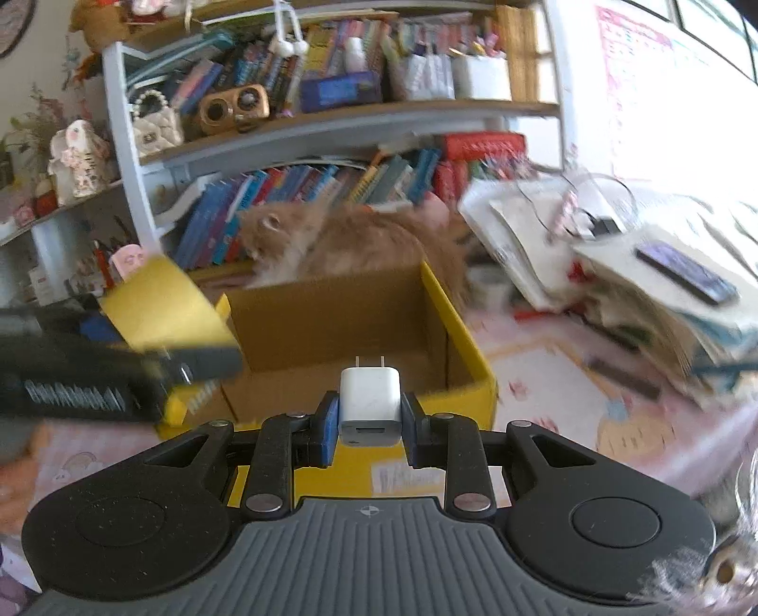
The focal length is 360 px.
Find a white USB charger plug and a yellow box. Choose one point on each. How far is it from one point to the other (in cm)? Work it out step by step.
White USB charger plug: at (370, 403), depth ~ 12.3 cm
Yellow box: at (469, 341), depth ~ 25.0 cm
Difference across the image ~ 7.5 cm
Depth difference = 25.0 - 12.3 = 12.7 cm
Distance = sqrt(difference across the image**2 + depth difference**2) = sqrt(7.5**2 + 12.7**2) = 14.7 cm
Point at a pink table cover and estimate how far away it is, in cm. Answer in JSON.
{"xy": [569, 394], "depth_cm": 33.3}
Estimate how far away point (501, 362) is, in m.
0.399
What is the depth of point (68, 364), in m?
0.096
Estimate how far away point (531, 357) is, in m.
0.398
